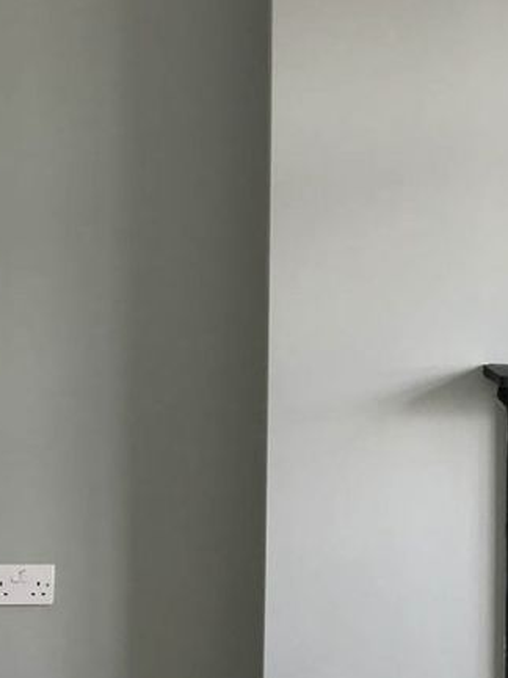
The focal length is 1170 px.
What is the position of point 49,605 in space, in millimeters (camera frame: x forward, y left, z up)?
(2712, 457, -589)

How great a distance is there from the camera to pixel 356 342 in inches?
96.6

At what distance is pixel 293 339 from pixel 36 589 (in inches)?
32.7

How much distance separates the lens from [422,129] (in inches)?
94.6

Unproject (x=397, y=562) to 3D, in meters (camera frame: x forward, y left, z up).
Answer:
(2.52, -0.30, -0.46)

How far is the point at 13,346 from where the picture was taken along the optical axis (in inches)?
104

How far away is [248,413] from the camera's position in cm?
267

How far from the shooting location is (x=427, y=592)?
2.53 meters

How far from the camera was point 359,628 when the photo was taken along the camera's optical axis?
8.30ft

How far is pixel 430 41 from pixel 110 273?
869mm

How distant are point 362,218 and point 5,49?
0.88 meters

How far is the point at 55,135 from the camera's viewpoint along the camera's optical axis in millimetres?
2586

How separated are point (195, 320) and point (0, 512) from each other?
1.99 ft

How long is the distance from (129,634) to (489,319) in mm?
1081

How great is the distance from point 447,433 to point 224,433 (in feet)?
1.67

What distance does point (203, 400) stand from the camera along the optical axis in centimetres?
267

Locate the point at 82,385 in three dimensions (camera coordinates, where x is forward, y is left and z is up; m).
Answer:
(2.66, 0.38, -0.10)

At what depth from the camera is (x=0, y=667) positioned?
8.93 ft
